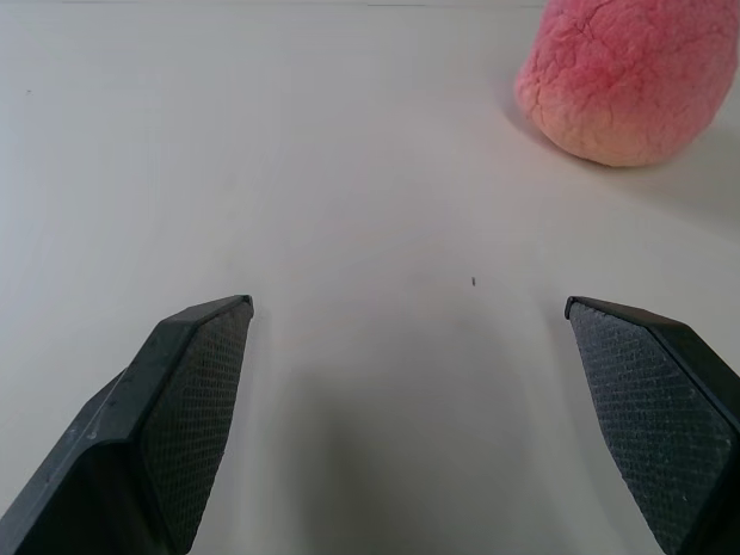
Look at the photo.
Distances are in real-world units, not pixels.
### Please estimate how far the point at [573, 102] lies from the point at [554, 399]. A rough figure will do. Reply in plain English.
Somewhere around 9 cm.

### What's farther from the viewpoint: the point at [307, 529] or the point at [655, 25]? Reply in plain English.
Looks like the point at [655, 25].

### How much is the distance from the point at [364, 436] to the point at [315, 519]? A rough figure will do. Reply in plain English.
2 cm

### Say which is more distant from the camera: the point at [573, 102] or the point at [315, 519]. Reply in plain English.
The point at [573, 102] is the farther one.

